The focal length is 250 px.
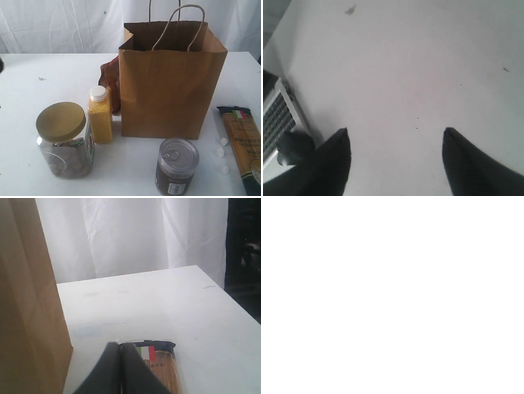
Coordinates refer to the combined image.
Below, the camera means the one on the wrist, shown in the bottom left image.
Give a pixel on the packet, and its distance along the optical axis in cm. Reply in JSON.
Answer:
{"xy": [166, 369], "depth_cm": 34.8}

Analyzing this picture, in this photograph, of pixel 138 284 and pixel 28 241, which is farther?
pixel 138 284

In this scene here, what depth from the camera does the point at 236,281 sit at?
6.021 ft

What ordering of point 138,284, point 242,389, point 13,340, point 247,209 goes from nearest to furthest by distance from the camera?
point 13,340
point 242,389
point 138,284
point 247,209

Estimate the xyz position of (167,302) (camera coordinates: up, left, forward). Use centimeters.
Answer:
(-1.5, -8.2, 56.5)

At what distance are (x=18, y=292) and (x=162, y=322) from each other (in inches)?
12.14

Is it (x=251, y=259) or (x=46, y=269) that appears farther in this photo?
(x=251, y=259)

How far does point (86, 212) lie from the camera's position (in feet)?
2.43

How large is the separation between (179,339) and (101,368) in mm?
364

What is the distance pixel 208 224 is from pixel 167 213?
0.13 m

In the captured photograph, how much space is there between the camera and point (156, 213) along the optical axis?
0.74 m

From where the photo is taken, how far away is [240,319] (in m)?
0.47

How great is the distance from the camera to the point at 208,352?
15.78 inches

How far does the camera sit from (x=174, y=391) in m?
0.31

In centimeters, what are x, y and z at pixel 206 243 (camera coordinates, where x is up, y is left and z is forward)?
(16.0, -23.1, 78.2)

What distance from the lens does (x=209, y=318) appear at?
49.0cm

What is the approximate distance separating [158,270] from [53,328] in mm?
539

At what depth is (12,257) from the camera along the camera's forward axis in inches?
9.18
